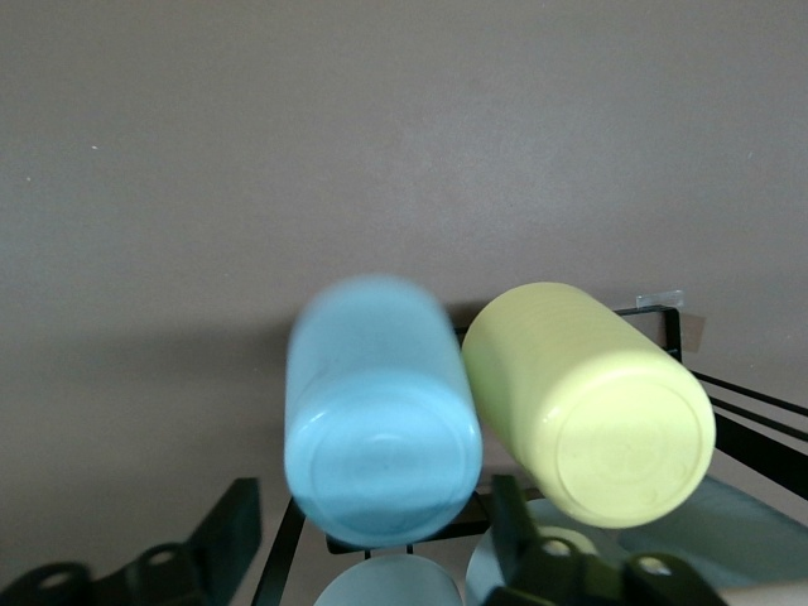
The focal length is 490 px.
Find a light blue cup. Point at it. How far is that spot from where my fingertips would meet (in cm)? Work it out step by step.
Where the fingertips would meet: at (377, 493), depth ≈ 16.4 cm
Light blue cup: at (383, 451), depth ≈ 14.2 cm
Forward = object depth − fingertip depth = 14.2 − 16.4 = -2.2 cm
Right of the fingertips ≈ 0.3 cm
Down from the fingertips ≈ -2.1 cm
Distance = √(forward² + right² + down²) = √((-2.2)² + 0.3² + (-2.1)²) = 3.1 cm
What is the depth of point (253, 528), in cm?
14.6
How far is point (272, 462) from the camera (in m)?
0.302
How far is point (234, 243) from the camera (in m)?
0.286
